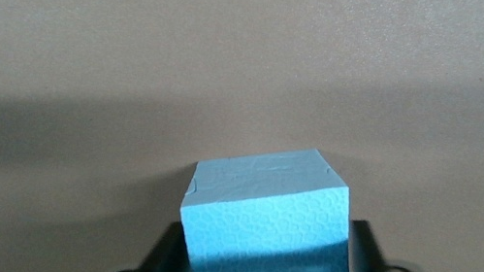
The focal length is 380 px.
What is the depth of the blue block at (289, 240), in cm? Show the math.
Actual size ≈ 5.6 cm
Endpoints: (186, 242), (347, 239)
Size in pixels = √((347 − 186)² + (242 − 239)²) = 161 px
Depth = focal length × actual size / size in pixels = 380 × 5.6 / 161 = 13.2 cm
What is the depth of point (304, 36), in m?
0.182
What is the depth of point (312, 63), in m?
0.184
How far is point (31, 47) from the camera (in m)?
0.163
